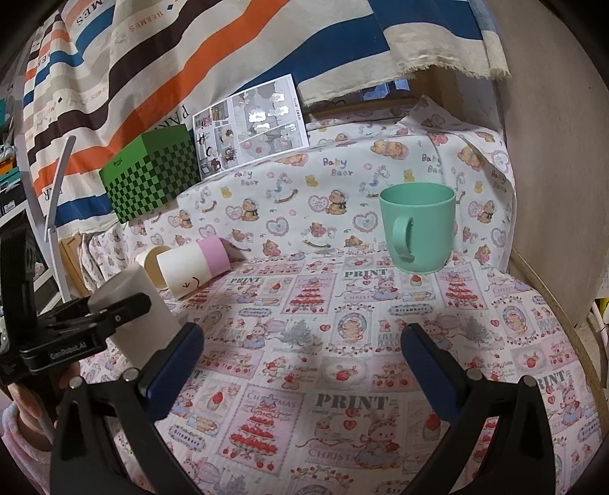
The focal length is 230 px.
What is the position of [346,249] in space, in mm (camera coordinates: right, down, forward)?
(64, -10, 344)

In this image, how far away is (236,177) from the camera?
319mm

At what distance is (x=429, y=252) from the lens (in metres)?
0.224

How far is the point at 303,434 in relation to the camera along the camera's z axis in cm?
13.1

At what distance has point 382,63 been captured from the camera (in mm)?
217

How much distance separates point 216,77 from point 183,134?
0.135 metres

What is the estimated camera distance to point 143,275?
0.591ft

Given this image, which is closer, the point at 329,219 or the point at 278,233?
the point at 329,219

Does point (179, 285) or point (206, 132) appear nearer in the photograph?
point (179, 285)

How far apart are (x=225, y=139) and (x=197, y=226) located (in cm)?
17.7

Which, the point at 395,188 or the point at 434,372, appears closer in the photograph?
the point at 434,372

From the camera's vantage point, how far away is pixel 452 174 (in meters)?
0.245

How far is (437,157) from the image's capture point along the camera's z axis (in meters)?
0.247

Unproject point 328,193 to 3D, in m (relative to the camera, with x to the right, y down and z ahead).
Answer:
(0.034, -0.086, 0.311)

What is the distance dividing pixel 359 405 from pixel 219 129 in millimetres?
481

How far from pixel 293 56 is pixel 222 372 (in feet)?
1.524

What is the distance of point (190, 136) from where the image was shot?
407 mm

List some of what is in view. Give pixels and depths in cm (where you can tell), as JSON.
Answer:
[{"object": "wooden board", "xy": [552, 152]}, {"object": "mint green mug", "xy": [419, 225], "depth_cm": 20.7}]
